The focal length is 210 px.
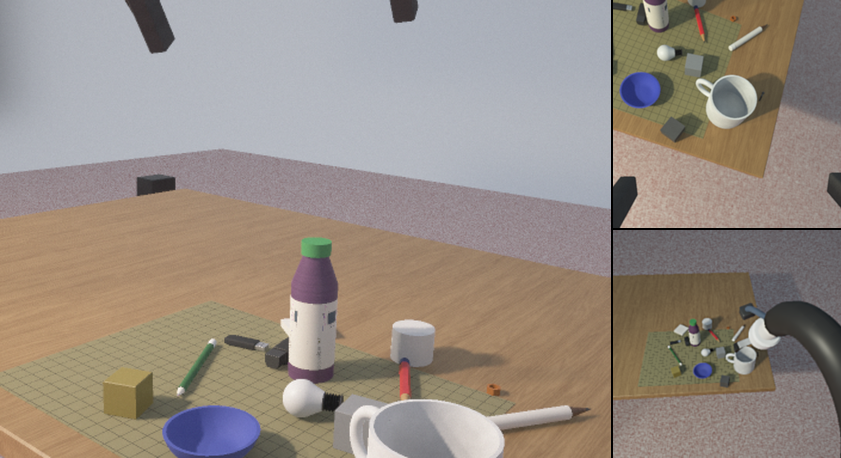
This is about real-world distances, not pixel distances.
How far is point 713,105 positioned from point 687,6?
298 mm

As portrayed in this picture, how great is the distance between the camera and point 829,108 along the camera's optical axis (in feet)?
4.15

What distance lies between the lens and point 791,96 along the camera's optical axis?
1239 millimetres

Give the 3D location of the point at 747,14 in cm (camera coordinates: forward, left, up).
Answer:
(56.3, -5.3, 26.1)

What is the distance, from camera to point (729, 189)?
1.03 meters

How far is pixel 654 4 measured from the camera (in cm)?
41.5

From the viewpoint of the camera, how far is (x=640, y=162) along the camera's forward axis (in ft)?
3.23

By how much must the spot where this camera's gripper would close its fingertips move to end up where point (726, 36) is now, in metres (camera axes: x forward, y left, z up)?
(0.414, 0.004, 0.228)

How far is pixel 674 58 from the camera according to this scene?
0.49m

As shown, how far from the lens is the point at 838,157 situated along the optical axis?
1191mm

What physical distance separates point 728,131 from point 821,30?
1266 mm

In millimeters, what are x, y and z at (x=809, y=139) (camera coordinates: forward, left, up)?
(1186, -446, -140)

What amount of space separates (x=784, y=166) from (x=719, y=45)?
0.80 metres

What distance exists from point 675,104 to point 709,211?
708mm

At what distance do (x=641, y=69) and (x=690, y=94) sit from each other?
120 mm

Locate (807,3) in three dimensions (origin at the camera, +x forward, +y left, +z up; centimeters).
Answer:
(146.0, -53.3, 74.1)

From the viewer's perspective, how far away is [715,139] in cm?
45.5

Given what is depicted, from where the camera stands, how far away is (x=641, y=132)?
42.9 centimetres

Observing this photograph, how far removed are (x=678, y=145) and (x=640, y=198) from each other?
25.99 inches

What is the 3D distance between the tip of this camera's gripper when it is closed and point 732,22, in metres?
0.51
